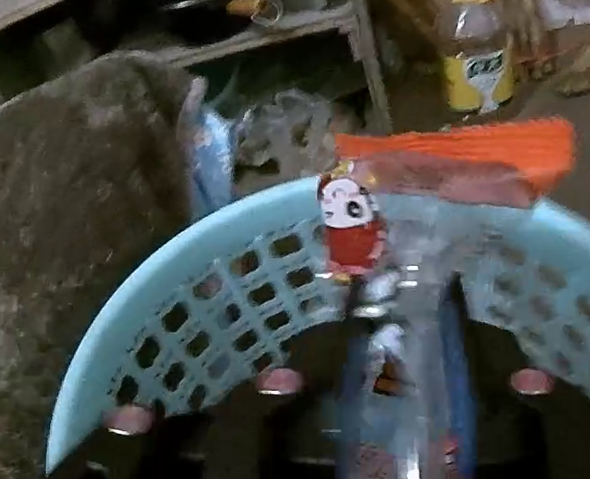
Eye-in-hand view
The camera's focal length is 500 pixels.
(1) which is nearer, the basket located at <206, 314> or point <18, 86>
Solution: The basket located at <206, 314>
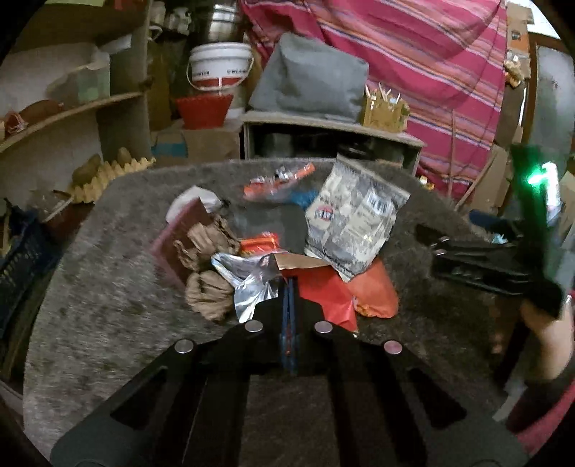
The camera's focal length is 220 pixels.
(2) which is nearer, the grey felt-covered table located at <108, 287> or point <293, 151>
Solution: The grey felt-covered table located at <108, 287>
